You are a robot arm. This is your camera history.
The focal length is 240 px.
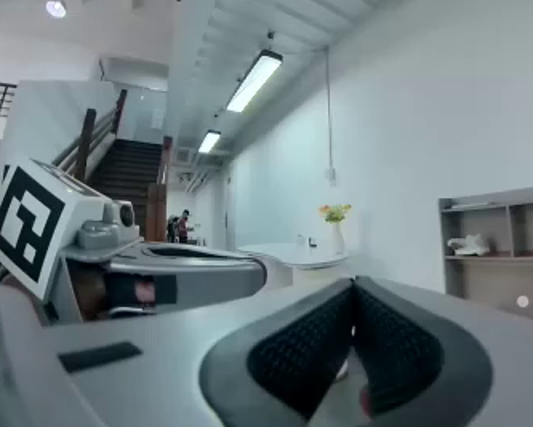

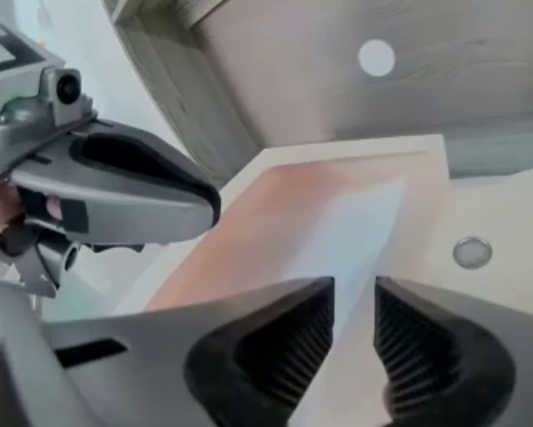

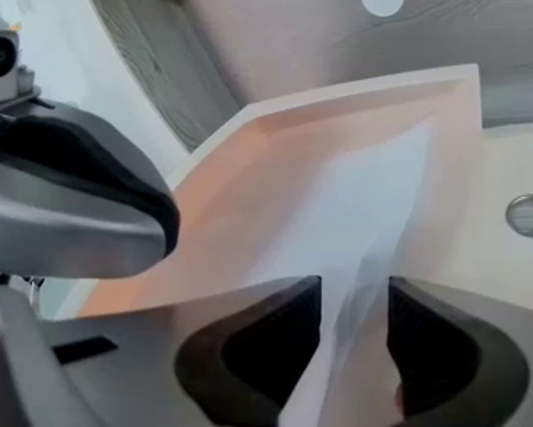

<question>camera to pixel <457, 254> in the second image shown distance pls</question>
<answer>0.5 ft</answer>
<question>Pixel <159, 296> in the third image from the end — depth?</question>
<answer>0.5 ft</answer>
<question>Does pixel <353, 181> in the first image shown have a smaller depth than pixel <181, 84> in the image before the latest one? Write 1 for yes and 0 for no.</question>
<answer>0</answer>
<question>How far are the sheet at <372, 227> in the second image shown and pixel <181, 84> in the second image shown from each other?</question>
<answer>1.3 ft</answer>
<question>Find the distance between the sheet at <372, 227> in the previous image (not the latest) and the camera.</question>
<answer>0.7 ft</answer>
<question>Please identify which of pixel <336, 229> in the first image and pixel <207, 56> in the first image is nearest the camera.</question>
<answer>pixel <336, 229> in the first image</answer>
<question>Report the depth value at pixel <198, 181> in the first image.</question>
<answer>19.3 ft</answer>
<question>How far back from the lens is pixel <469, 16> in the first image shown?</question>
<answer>2.2 ft</answer>
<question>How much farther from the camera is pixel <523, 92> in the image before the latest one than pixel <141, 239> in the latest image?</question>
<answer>0.2 ft</answer>
